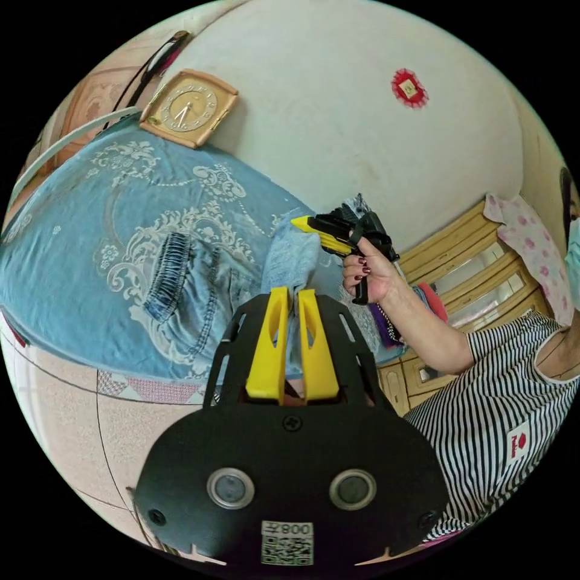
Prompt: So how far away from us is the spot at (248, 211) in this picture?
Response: Approx. 0.710 meters

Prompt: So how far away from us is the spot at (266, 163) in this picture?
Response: Approx. 0.928 meters

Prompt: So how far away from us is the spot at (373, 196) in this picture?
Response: Approx. 1.239 meters

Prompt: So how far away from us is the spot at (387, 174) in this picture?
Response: Approx. 1.050 meters

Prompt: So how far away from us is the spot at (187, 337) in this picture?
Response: Approx. 0.316 meters

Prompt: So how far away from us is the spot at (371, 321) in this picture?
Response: Approx. 1.109 meters

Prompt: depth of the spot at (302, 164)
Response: Approx. 0.965 meters

